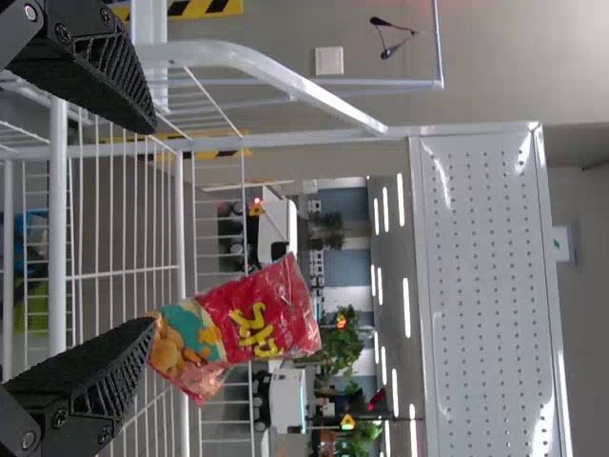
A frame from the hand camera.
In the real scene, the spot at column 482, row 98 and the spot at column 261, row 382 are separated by 4.26 m, point to point.
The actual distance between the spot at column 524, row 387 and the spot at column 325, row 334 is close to 8.57 m.
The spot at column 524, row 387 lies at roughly 0.51 m from the camera.
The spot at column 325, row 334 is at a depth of 8.75 m.
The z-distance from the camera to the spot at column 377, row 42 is 1.59 m.
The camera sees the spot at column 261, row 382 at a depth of 4.72 m.
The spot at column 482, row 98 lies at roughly 1.52 m from the camera.
